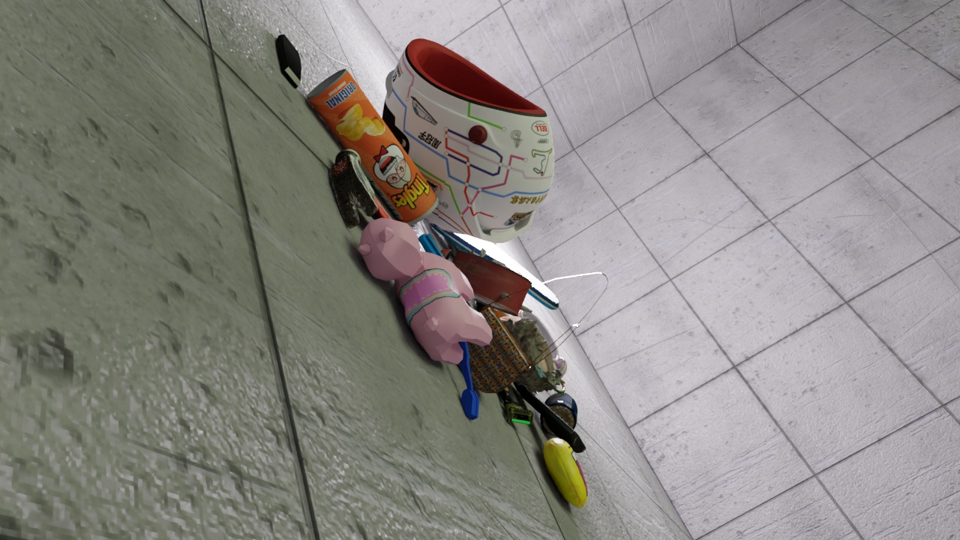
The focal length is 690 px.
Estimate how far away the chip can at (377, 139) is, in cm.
90.5
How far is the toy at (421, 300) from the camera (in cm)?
68.5
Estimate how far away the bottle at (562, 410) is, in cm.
110.2
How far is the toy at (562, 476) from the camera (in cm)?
89.2
